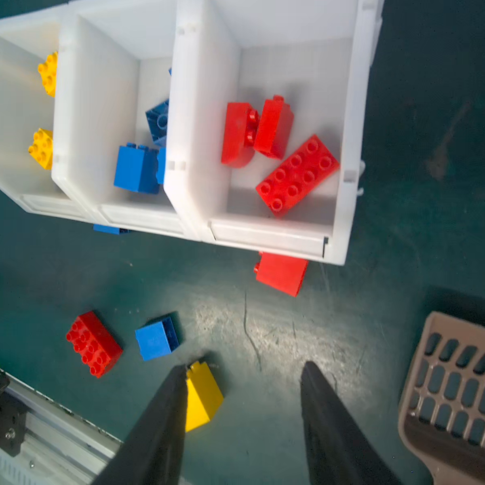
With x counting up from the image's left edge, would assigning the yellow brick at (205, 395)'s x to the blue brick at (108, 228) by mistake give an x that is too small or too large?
too large

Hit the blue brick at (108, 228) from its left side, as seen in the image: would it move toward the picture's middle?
yes

